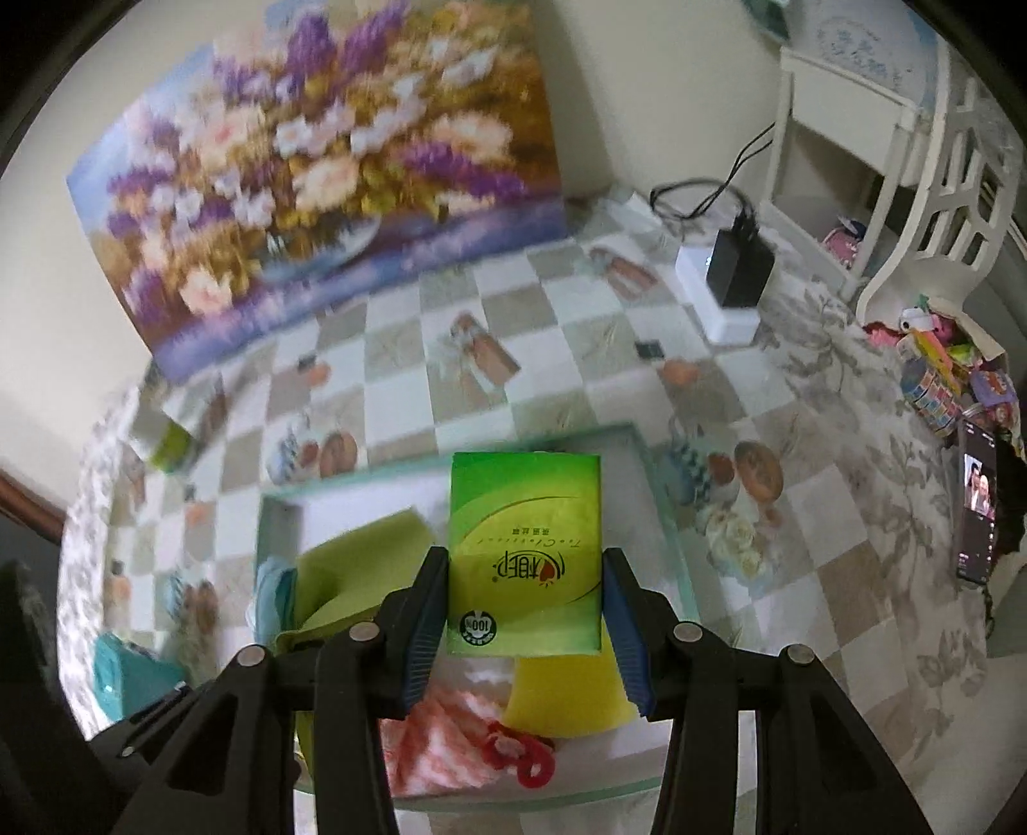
Scanning this photo from bottom to top, which do you reach first, the yellow sponge or the green tissue pack? Answer: the yellow sponge
Comparing closeness to the camera, which of these claims is accurate: the yellow sponge is nearer or the green tissue pack is nearer? Answer: the green tissue pack is nearer
